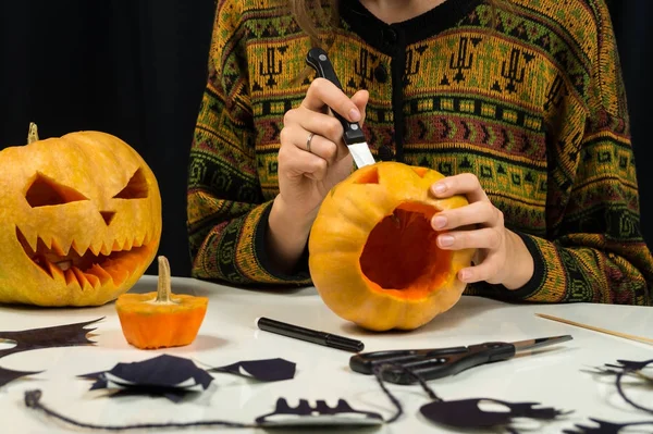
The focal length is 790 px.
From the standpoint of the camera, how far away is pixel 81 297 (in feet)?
3.50

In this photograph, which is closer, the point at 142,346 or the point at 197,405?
the point at 197,405

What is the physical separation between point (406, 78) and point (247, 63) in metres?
0.30

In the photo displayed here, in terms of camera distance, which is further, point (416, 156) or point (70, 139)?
point (416, 156)

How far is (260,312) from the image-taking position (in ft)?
3.42

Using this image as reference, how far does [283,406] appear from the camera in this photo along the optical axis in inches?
25.6

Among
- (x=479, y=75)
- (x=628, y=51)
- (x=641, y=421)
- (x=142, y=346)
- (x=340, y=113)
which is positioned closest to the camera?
(x=641, y=421)

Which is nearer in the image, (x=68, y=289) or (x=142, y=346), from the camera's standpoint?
(x=142, y=346)

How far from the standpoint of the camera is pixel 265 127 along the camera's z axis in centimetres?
138

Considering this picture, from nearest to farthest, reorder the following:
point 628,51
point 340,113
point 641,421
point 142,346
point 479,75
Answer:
1. point 641,421
2. point 142,346
3. point 340,113
4. point 479,75
5. point 628,51

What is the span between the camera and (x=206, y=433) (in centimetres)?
60

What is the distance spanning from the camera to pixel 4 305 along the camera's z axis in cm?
110

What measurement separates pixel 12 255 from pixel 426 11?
0.76 meters

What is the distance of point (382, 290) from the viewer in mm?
907

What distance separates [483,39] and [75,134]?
26.2 inches

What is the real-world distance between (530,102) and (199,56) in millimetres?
873

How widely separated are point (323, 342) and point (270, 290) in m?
0.38

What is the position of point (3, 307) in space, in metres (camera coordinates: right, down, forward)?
(-0.44, 0.12, 1.08)

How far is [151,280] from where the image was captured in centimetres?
131

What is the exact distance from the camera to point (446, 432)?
0.60 meters

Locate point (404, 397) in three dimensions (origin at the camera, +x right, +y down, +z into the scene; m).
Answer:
(0.07, 0.15, 0.68)

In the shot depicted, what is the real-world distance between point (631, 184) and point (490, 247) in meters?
0.51

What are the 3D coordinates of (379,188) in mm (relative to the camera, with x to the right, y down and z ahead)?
(59, -32, 893)
